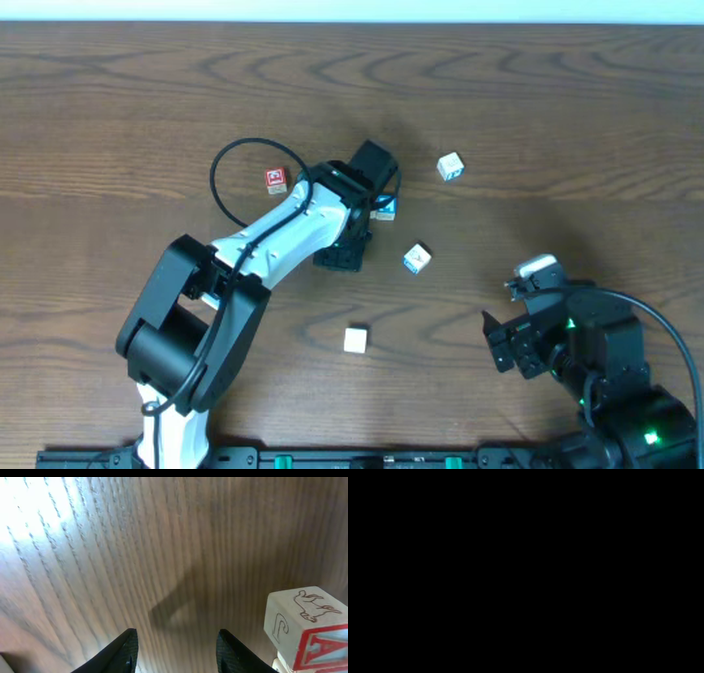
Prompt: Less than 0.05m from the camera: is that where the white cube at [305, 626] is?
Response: No.

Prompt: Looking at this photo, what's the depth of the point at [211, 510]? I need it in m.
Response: 0.08m.

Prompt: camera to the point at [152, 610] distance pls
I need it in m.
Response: 0.11m.

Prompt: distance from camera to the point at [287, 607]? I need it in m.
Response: 0.09m.

